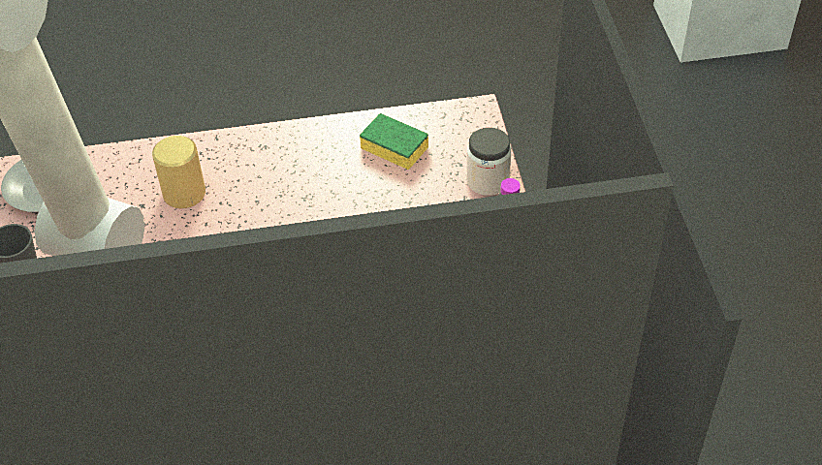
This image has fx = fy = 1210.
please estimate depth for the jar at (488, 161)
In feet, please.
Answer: I'd say 6.6 ft.
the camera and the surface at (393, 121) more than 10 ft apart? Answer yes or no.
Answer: No.
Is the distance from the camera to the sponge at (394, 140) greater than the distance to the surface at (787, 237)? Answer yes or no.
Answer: No.
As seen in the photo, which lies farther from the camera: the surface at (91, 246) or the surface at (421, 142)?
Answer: the surface at (421, 142)
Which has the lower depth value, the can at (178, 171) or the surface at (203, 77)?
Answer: The can at (178, 171) is nearer the lens.
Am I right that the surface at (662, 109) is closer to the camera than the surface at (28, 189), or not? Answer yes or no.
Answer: No.
